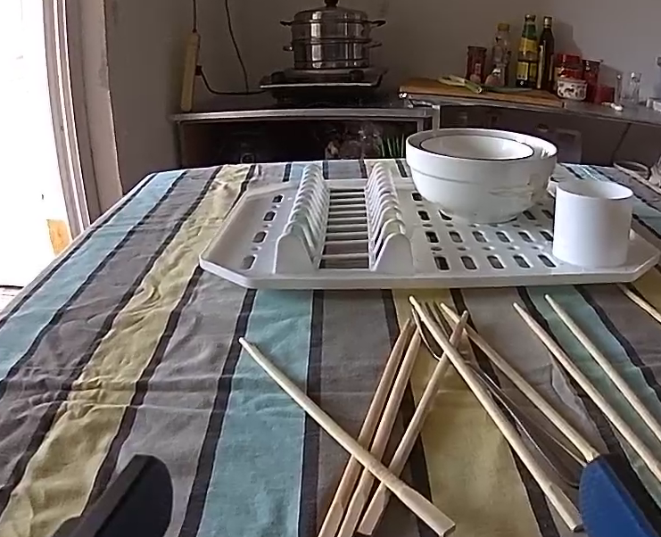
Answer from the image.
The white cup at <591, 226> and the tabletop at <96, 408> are 380 mm apart.
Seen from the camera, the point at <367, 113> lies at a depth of 1392 mm.
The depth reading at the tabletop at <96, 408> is 288 mm.
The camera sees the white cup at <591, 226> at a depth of 404 mm.
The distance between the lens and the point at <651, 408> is 267 mm.
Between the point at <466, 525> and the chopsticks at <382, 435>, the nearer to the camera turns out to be the point at <466, 525>.
